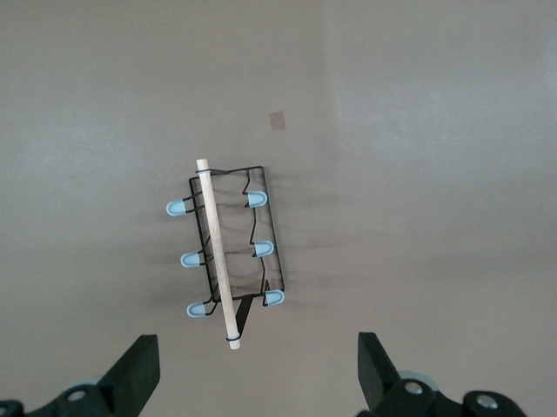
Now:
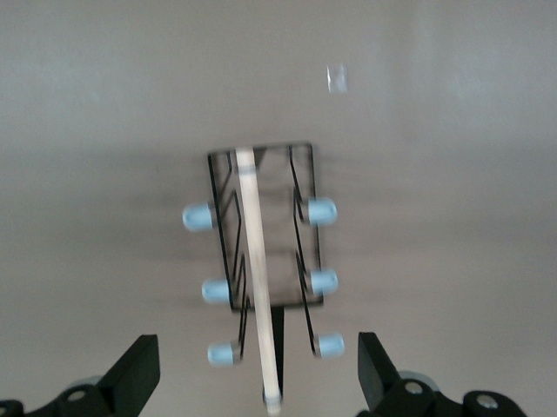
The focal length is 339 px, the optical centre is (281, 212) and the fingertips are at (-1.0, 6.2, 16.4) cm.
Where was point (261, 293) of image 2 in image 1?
[218, 256]
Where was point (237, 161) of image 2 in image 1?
[196, 165]
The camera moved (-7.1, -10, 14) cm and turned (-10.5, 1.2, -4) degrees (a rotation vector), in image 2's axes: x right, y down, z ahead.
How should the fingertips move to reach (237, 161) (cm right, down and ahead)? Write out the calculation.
Match in image 1: (196, 165)
Lens distortion: small
With the camera's turn undone = (196, 165) rotated by (10.5, -1.2, 4) degrees = (190, 92)
Disparity in y = 92 - 161 = -69 px
Pixels from centre = 92 - 212 = -120 px
Depth = (focal length * move down - pixels from centre * move ahead) / disparity = (339 * (-10) - (-120) * 14) / (-69) = (-3390 - (-1680)) / (-69) = -1710 / (-69) = 24.8 cm
Right of the camera = (x - centre x) * depth / focal length = (237 - 281) * 24.8 / 339 = -3.2 cm
Down from the camera = (y - centre y) * depth / focal length = (161 - 212) * 24.8 / 339 = -3.7 cm
From the fingertips = (right, down, depth) - fingertips = (-3.2, -3.7, 24.8) - (-1.0, 6.2, 16.4) = (-2.2, -9.9, 8.4) cm
Between the fingers? no
